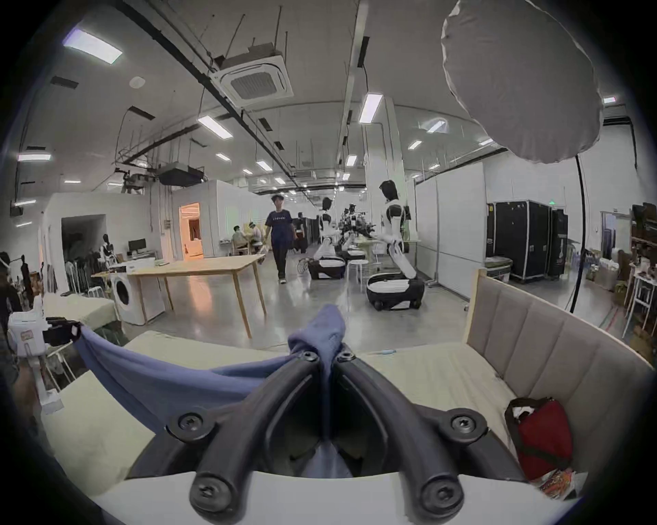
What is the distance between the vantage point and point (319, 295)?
2.93 metres

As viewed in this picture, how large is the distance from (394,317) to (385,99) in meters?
6.30

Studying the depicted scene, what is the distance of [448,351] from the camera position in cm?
73.3

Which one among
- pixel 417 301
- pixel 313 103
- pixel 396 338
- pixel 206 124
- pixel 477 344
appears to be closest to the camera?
pixel 477 344

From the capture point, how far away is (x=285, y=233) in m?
3.56

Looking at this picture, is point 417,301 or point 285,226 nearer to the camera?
point 417,301

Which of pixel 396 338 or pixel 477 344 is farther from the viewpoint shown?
pixel 396 338

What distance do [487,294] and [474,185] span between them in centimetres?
191.4

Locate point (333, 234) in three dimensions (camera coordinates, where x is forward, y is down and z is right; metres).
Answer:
(3.552, -0.513, 0.095)

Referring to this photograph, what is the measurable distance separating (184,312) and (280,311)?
1528 millimetres

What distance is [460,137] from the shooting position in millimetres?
5763

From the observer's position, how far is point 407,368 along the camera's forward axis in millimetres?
686

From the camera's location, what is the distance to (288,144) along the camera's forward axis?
7.55 metres

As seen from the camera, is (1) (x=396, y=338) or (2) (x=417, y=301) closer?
(1) (x=396, y=338)

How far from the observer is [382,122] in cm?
477.8

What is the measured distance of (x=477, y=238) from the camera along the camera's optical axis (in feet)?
6.20

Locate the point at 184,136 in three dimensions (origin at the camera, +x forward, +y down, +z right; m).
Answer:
(5.074, -4.875, -5.572)

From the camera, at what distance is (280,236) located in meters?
3.54

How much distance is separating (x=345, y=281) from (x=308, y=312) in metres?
1.34

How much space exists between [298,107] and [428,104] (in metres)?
4.28

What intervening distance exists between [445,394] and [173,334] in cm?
256.2

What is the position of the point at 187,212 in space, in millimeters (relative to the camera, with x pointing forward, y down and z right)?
(6253, -2009, -5631)

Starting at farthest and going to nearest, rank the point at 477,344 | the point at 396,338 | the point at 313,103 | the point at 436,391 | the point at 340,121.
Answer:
the point at 340,121
the point at 313,103
the point at 396,338
the point at 477,344
the point at 436,391
